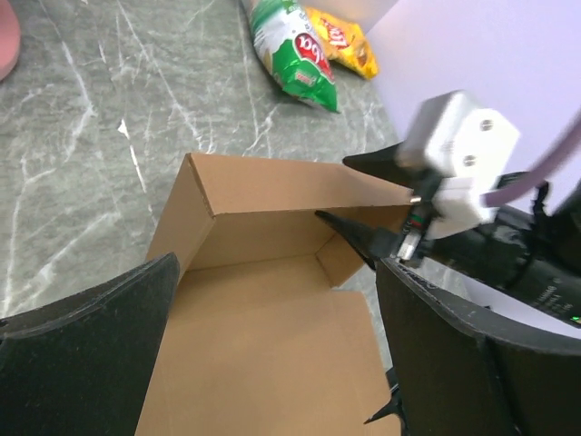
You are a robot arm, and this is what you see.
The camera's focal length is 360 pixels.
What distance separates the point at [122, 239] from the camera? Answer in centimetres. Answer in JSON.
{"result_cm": 37.9}
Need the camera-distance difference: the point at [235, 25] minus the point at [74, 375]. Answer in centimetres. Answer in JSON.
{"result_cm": 53.8}
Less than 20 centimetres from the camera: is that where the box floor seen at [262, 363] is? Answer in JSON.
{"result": false}
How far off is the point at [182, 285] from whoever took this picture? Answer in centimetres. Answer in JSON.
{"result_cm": 39.3}
